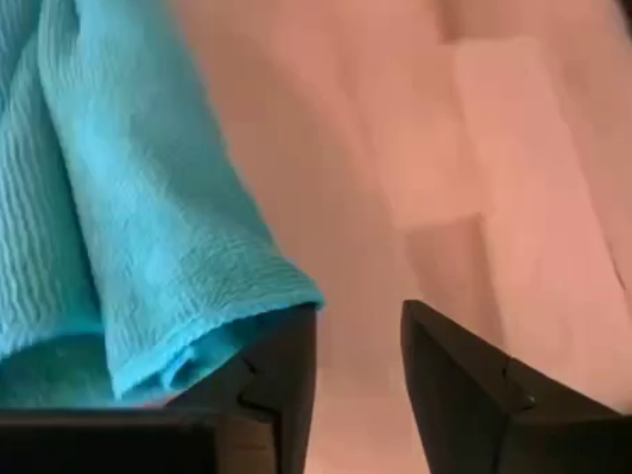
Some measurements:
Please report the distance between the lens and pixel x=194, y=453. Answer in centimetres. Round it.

roughly 3 cm

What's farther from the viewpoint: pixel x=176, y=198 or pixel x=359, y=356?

pixel x=359, y=356

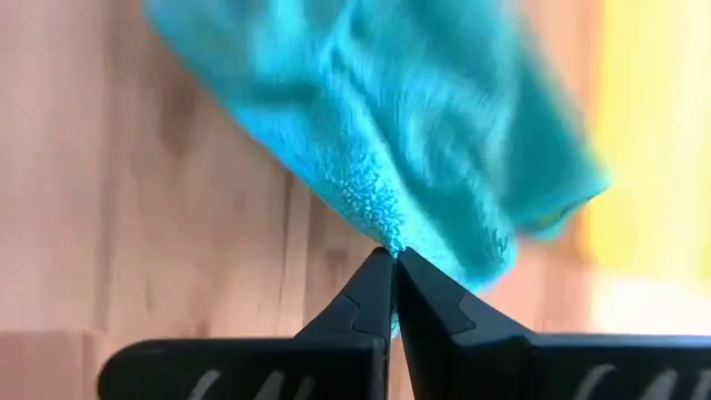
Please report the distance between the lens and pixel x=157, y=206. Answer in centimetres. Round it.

roughly 17 cm

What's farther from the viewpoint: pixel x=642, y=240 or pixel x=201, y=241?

pixel x=642, y=240

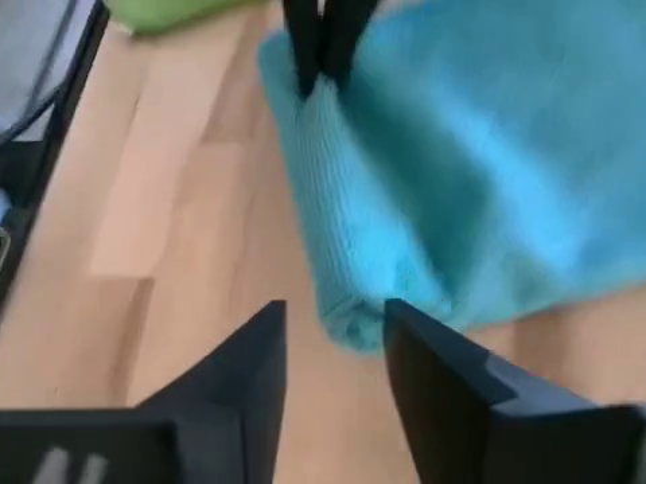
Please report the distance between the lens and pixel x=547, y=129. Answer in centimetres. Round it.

roughly 15 cm

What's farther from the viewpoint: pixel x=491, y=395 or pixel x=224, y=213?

pixel x=224, y=213

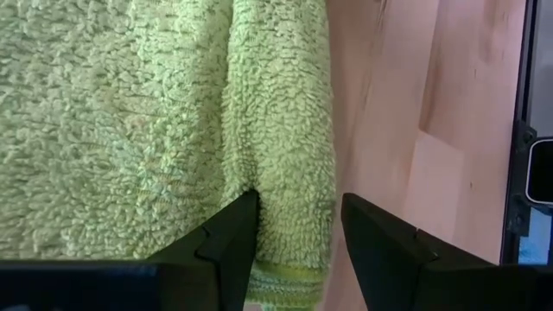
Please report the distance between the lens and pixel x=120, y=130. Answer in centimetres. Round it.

roughly 10 cm

